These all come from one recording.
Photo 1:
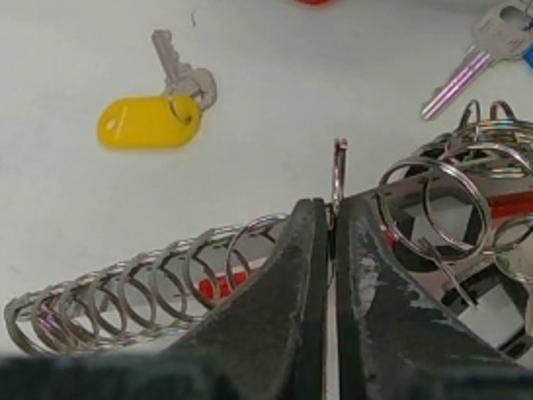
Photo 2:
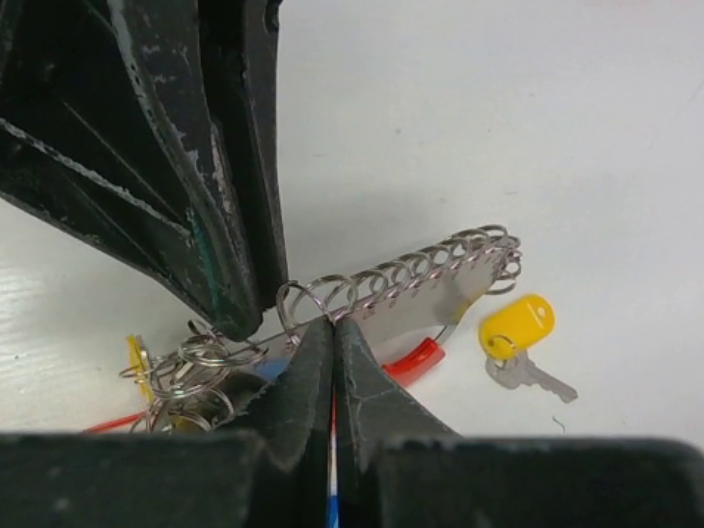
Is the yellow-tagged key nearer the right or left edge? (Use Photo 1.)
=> left
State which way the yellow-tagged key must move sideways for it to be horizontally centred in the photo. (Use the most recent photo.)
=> left
